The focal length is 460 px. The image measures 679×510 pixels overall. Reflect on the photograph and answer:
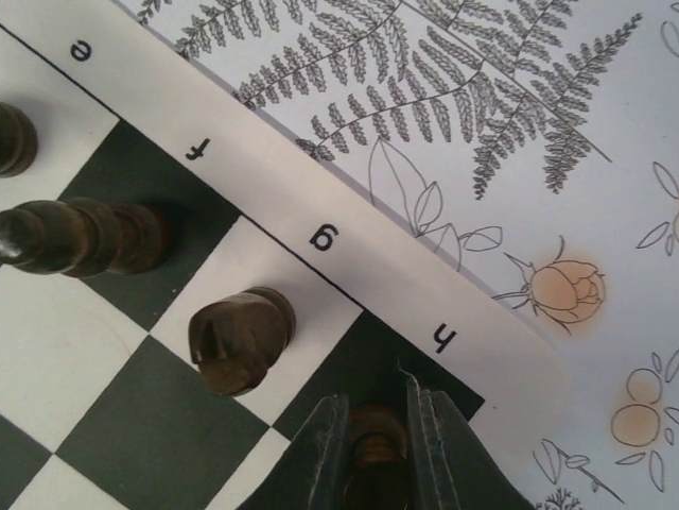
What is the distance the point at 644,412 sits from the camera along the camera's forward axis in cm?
10.9

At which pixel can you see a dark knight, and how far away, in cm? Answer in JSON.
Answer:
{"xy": [239, 338], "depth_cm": 7.7}

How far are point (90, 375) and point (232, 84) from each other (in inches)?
3.09

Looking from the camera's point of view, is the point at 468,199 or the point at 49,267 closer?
the point at 49,267

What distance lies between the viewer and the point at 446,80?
11.2cm

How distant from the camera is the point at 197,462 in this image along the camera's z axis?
11.3 centimetres

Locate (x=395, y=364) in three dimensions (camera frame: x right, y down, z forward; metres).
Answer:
(0.014, 0.027, 0.111)

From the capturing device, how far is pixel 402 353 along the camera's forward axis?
11.1 cm

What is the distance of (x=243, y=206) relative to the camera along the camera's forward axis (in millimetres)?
112

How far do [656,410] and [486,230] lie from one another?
0.210 ft

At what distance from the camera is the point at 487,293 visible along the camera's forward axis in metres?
0.111

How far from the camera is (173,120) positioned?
4.46 inches

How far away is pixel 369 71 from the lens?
112 mm

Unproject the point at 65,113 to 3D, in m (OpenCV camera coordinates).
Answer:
(-0.065, -0.034, 0.114)

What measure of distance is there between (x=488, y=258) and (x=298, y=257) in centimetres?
4.7

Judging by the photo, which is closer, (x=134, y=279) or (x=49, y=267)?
(x=49, y=267)

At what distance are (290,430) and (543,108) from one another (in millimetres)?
102
